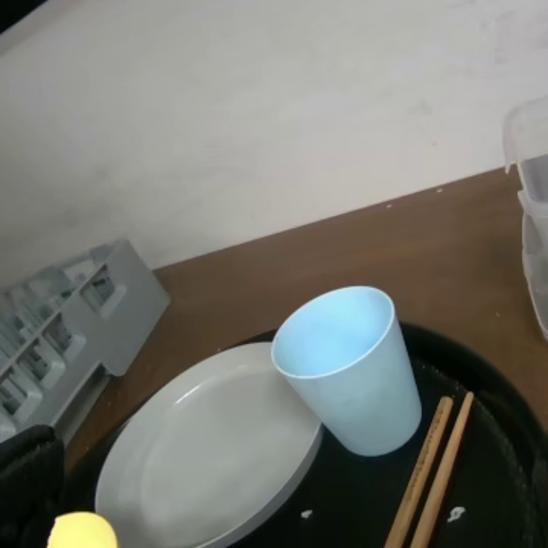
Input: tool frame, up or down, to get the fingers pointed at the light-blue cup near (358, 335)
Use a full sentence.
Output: In the end effector's frame, pointing straight at the light-blue cup near (358, 335) requires the gripper to move down.
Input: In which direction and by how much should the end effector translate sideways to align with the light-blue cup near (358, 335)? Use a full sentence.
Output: The sideways correction needed to align the end effector with the light-blue cup near (358, 335) is 1.6 inches to the right.
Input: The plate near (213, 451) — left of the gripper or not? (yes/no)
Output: yes
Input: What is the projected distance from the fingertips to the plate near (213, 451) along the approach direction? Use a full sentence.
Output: To be level with the plate near (213, 451), the gripper must still advance 8.3 inches.
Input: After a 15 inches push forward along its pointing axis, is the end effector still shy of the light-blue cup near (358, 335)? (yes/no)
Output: no
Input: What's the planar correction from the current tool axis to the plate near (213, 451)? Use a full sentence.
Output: To line the gripper up with the plate near (213, 451) in its own frame, it should move 2.5 inches to the left and 8.1 inches down.
